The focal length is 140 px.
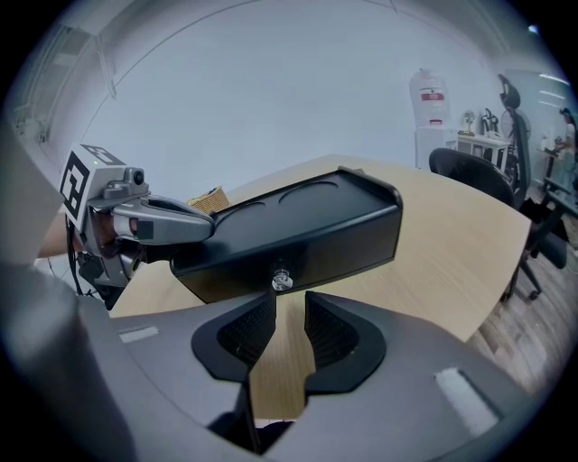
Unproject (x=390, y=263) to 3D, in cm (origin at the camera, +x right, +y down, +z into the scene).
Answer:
(11.0, 4.1, 12.8)

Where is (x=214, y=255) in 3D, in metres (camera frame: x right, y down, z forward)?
(-0.075, 0.029, 0.124)

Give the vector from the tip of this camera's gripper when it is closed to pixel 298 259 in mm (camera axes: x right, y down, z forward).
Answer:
(14, -25, 10)

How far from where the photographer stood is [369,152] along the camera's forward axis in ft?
2.90

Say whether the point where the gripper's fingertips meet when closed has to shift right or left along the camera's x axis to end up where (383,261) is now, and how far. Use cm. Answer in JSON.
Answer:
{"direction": "right", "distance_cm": 10.7}

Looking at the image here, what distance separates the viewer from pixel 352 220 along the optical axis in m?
0.10

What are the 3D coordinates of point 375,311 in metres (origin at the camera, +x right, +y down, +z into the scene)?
(0.048, 0.048, 0.062)

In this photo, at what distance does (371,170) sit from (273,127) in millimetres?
676

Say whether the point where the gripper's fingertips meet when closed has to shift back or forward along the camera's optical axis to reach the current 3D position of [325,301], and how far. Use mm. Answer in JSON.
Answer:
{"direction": "back", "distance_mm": 22}

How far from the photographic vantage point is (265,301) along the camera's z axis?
0.297 feet

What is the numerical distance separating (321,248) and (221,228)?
0.13m

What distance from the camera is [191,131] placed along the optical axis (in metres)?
0.65

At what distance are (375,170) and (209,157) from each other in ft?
3.01

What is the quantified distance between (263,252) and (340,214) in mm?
74

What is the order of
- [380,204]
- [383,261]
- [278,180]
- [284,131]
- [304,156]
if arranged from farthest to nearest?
[304,156] → [284,131] → [278,180] → [383,261] → [380,204]

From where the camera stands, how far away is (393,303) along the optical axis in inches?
3.78

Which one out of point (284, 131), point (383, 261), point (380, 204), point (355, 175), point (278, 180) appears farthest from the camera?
point (284, 131)

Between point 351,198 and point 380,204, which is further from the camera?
point 351,198

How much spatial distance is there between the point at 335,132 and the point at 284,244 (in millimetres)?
997

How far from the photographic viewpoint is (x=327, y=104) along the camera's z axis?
2.260 ft

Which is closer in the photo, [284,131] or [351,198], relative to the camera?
[351,198]

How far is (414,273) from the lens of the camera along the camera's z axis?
10.7 cm

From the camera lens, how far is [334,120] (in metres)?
0.75

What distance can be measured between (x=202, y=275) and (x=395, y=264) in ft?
0.67

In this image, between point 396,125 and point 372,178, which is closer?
point 372,178

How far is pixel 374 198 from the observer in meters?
0.12

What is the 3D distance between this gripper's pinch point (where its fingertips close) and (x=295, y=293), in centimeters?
4.1
